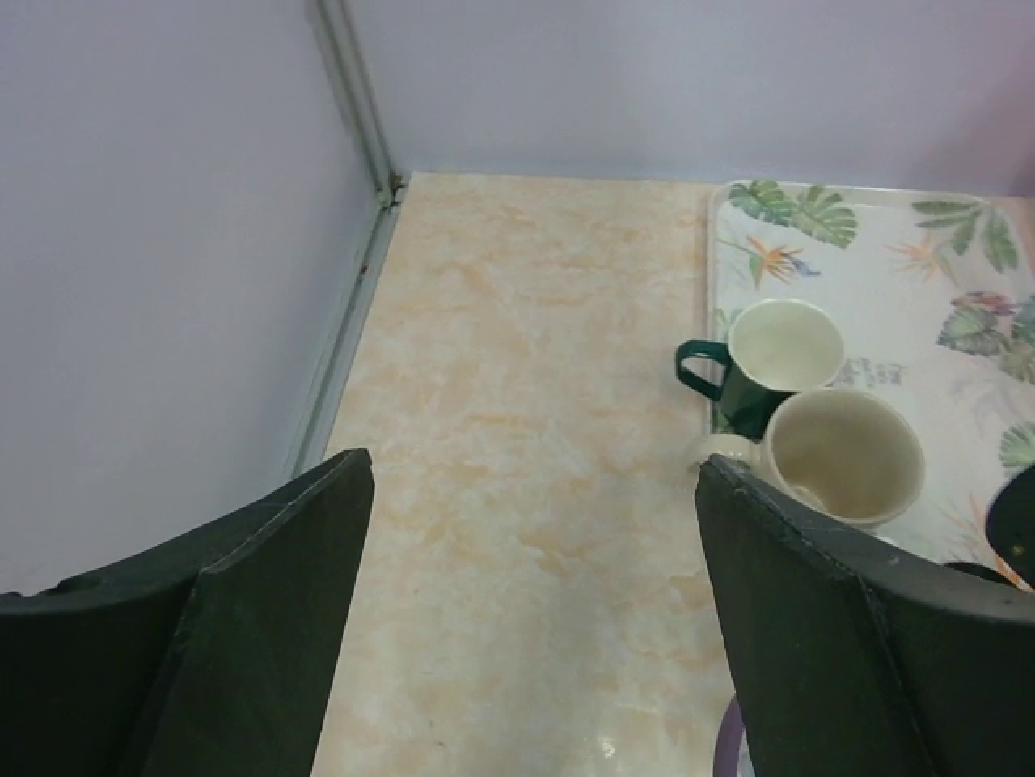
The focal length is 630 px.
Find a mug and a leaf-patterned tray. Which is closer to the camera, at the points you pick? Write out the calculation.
Mug: at (781, 348), depth: about 46.8 cm
Leaf-patterned tray: at (922, 275), depth: about 62.4 cm
Depths: 46.8 < 62.4
Answer: mug
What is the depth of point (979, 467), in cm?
51.8
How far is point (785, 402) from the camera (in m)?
0.397
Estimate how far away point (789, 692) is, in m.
0.093
